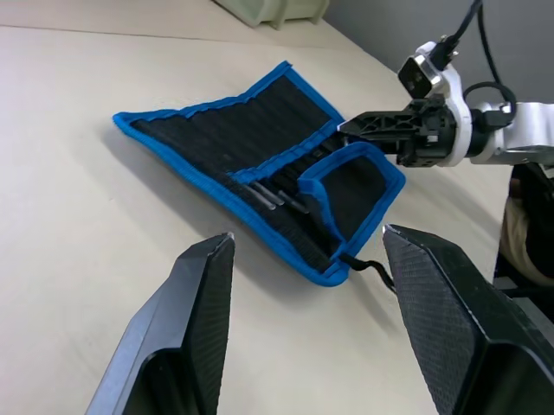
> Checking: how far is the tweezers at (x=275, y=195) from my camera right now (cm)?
22.5 centimeters.
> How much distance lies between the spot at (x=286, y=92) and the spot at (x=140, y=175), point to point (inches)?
7.5 inches.
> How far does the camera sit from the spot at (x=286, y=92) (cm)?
33.2 centimeters.
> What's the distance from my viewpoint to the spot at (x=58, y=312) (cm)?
12.7 centimeters.
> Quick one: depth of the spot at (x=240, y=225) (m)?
0.203 meters.
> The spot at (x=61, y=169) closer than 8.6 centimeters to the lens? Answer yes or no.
No.
